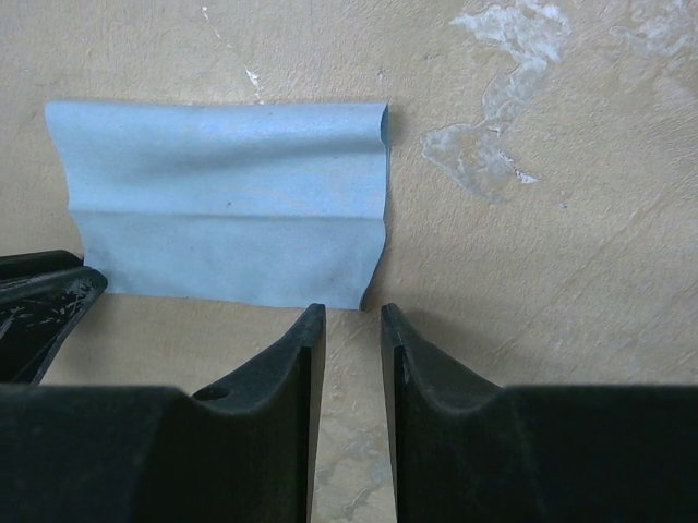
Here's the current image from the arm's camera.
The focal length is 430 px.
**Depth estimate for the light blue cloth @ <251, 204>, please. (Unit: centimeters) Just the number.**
16.2

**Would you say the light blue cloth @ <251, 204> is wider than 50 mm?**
Yes.

